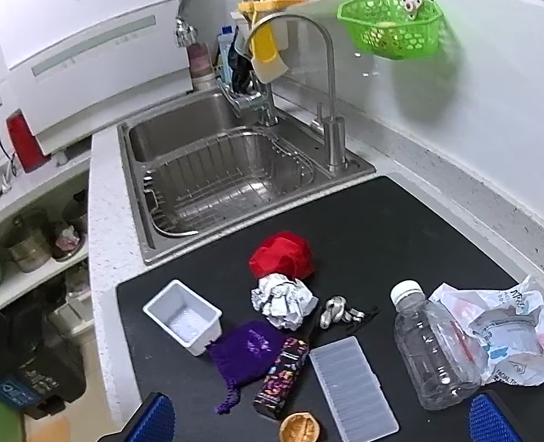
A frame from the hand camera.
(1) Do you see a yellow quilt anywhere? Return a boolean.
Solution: false
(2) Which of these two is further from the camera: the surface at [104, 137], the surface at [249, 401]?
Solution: surface at [104, 137]
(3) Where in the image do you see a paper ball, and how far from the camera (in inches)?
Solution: [283, 300], 13 inches
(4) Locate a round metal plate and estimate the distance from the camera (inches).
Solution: can't see any round metal plate
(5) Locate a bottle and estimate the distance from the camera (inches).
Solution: [433, 352], 11 inches
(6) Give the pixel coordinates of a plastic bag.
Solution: [511, 338]
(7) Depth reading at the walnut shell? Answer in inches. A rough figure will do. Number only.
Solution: 11
